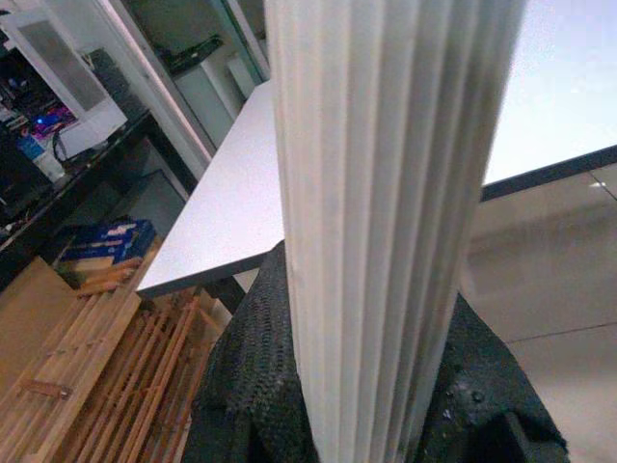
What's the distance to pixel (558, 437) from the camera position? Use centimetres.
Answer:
The depth is 6.0 centimetres.
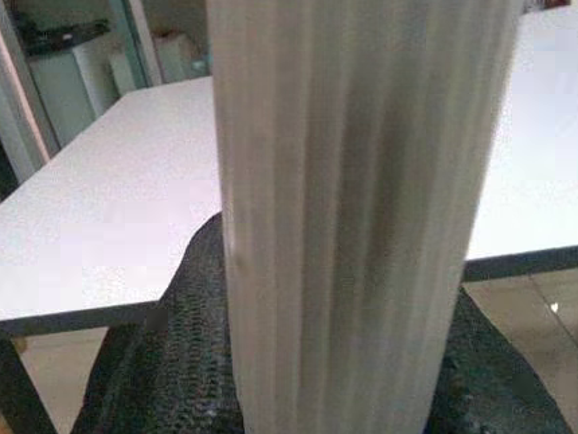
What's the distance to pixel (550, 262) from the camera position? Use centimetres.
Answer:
The depth is 34.3 centimetres.
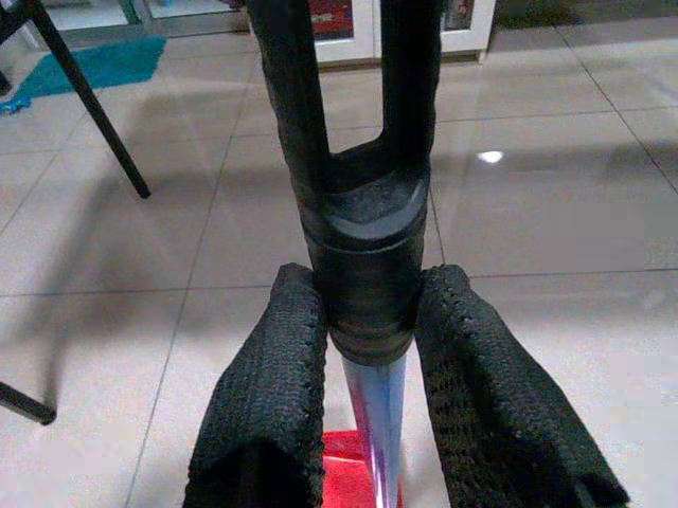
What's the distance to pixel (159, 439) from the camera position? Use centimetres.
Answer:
The depth is 74.8 centimetres.
